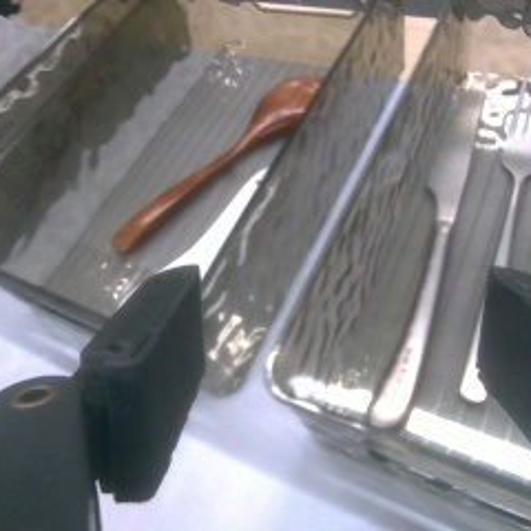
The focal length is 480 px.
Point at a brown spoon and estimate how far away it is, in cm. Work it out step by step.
Location: (277, 116)
Edges: (125, 253), (316, 77)
Size in the image = √((316 − 125)² + (253 − 77)²) = 260 px
Real size ≈ 17.0 cm
Distance = focal length × real size / size in the image = 480 × 17.0 / 260 = 31.4 cm
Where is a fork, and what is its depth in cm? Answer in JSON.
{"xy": [527, 140], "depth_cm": 28.0}
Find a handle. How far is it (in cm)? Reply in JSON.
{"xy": [394, 397], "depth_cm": 21.9}
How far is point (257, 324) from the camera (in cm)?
23.4
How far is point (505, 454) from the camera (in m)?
0.200
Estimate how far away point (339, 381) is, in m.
0.225
